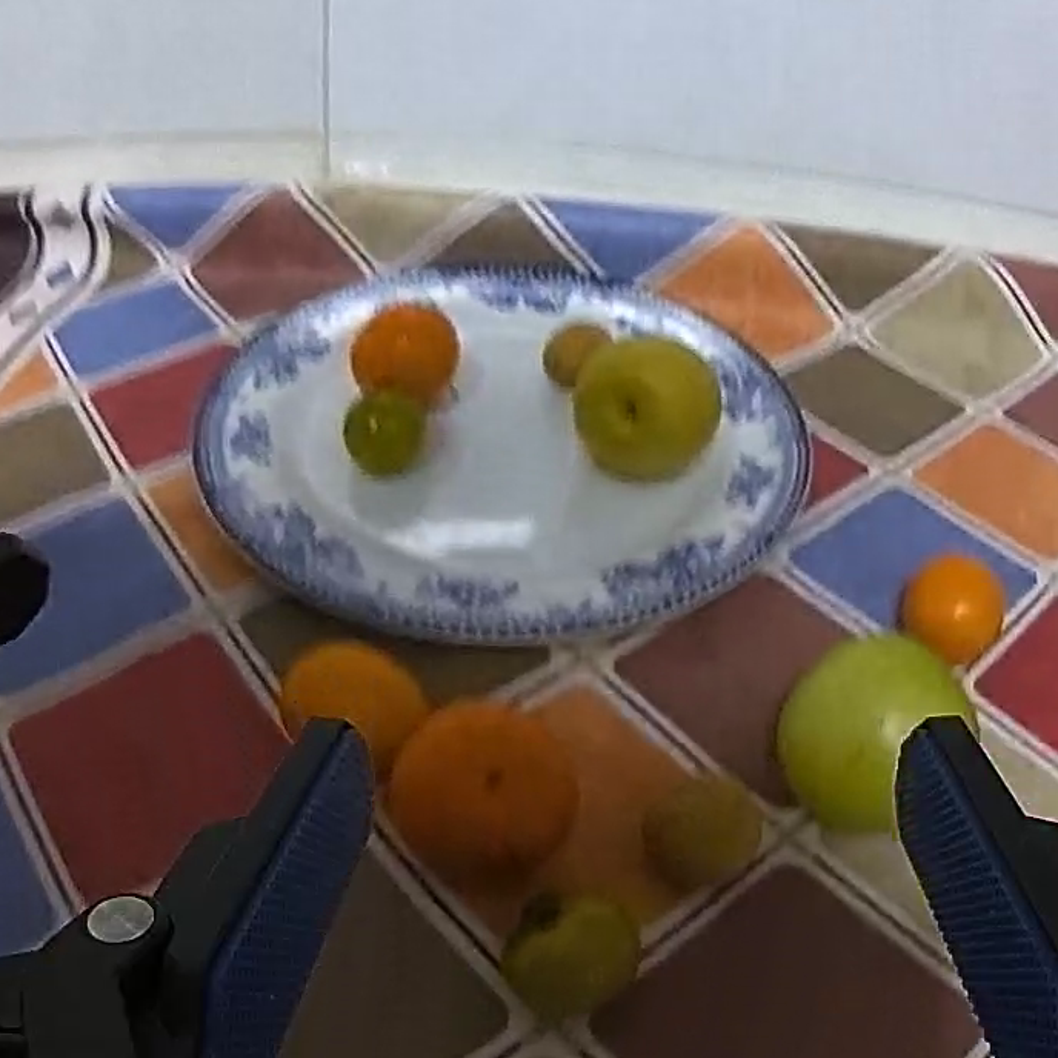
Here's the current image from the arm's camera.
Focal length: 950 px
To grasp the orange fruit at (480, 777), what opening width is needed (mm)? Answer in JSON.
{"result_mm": 40}
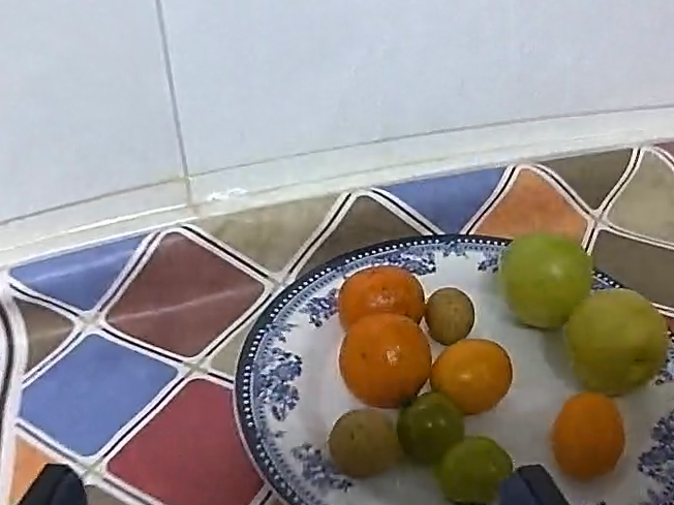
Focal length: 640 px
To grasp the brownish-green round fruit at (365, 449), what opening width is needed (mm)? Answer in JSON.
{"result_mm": 28}
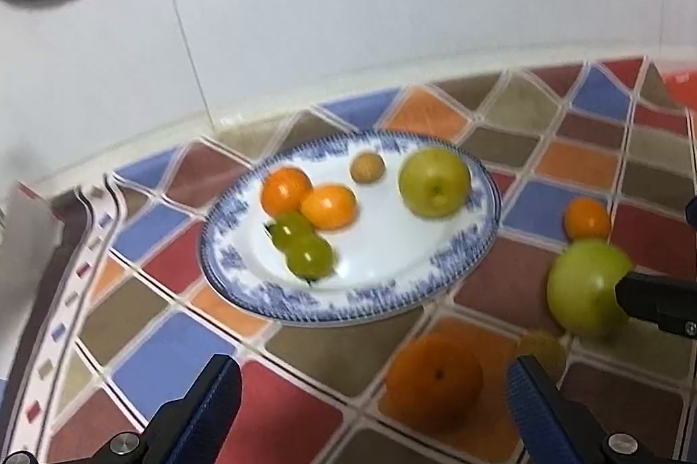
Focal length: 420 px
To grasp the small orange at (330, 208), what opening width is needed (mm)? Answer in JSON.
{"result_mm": 35}
